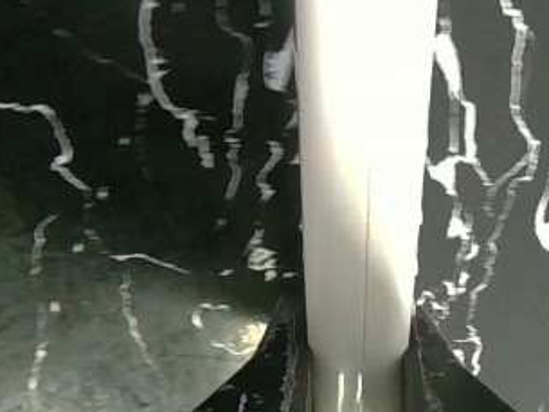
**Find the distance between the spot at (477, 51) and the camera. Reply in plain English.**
6.8in or so.

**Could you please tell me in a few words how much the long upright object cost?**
The photo can't show that.

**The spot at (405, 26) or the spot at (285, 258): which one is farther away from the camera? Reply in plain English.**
The spot at (285, 258), by depth.

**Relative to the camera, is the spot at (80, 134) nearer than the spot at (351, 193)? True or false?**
false

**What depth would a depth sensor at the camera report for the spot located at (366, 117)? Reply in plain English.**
That's 3.6in.

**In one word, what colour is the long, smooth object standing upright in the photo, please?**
White

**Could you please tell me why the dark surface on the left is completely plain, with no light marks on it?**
It isn't plain, as there are wavy light streaks across the dark surface on the left.

